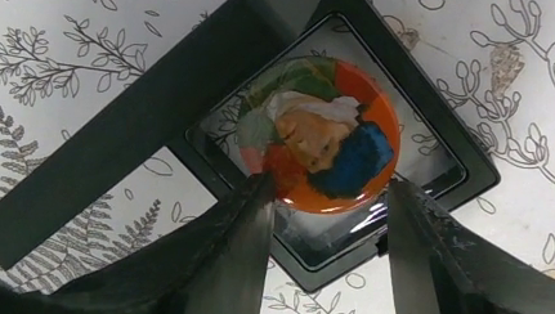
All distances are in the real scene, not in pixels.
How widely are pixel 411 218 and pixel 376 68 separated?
0.160 feet

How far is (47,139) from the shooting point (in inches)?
7.13

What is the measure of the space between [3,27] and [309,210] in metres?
0.10

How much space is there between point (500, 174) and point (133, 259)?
0.345ft

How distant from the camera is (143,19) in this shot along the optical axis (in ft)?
0.51

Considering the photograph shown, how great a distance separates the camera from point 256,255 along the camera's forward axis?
0.427ft

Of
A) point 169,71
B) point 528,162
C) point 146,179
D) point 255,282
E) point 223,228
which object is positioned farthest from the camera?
point 146,179

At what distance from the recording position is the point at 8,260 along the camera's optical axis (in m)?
0.10

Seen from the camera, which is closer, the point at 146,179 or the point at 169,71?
the point at 169,71

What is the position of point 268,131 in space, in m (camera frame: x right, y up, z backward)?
(-0.002, 0.007, -0.147)

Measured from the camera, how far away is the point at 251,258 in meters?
0.12

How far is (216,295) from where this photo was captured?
89 mm

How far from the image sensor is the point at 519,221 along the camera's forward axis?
15.7cm

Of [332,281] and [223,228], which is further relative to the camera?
[332,281]

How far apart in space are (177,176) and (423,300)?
0.344ft

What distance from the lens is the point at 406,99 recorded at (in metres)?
0.14

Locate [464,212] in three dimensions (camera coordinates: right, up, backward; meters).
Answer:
(0.055, -0.017, -0.160)

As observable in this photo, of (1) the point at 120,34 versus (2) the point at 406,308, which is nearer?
(2) the point at 406,308

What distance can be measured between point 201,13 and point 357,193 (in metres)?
0.06

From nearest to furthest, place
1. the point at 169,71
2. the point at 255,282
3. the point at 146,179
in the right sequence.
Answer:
the point at 169,71 → the point at 255,282 → the point at 146,179

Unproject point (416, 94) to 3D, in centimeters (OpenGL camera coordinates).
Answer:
(3.6, 1.6, -14.0)

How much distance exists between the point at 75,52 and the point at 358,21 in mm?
84

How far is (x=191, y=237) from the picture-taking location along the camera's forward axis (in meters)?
0.10
